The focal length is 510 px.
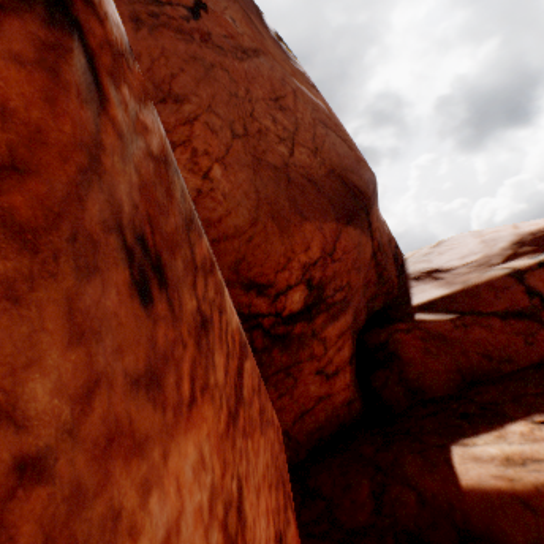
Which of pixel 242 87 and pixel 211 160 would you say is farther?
pixel 242 87

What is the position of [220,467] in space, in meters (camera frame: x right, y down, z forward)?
(-0.30, 1.05, 2.93)

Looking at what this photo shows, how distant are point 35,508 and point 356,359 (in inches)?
443

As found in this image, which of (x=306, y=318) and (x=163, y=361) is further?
(x=306, y=318)

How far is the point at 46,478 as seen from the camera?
4.59 feet

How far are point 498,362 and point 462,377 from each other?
92 cm

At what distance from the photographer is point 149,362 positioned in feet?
7.03

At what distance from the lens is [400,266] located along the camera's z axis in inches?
616

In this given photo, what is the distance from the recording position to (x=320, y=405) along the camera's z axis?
1095 centimetres

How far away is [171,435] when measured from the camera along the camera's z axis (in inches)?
90.3

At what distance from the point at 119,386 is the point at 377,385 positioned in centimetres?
1074

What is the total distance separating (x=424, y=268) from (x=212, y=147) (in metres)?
8.71

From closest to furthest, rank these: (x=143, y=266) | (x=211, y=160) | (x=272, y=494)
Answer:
(x=143, y=266) < (x=272, y=494) < (x=211, y=160)

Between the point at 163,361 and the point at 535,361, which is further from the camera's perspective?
the point at 535,361

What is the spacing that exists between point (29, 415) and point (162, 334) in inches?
37.8

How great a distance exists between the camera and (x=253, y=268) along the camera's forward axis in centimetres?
922

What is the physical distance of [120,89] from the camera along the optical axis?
215 centimetres

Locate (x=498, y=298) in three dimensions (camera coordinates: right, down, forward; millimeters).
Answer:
(5349, 519, 12834)

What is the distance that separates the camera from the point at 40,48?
1.62 meters

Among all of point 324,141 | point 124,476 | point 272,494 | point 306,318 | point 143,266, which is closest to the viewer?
point 124,476

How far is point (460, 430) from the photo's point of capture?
1011 centimetres

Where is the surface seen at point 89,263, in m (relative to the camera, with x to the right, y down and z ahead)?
(-0.65, -0.04, 1.73)

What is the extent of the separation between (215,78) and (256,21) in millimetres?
4619
